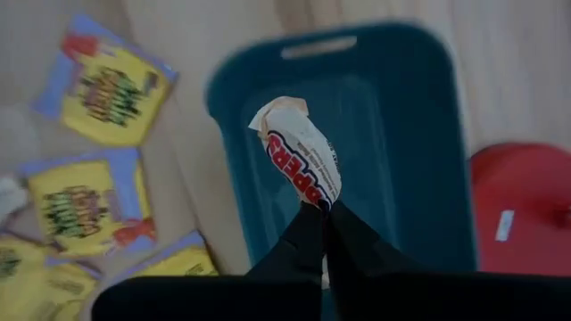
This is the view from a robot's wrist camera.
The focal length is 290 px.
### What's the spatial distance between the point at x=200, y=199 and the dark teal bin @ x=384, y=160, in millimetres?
Close to 156 mm.

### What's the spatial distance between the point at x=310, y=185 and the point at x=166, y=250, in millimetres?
Close to 176 mm.

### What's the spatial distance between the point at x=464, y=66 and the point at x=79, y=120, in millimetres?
Close to 316 mm.

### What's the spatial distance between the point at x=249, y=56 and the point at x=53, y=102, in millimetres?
Close to 157 mm.

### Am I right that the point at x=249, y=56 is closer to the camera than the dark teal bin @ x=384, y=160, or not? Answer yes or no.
Yes.

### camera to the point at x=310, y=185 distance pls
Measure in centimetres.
I'd say 10.2 cm.

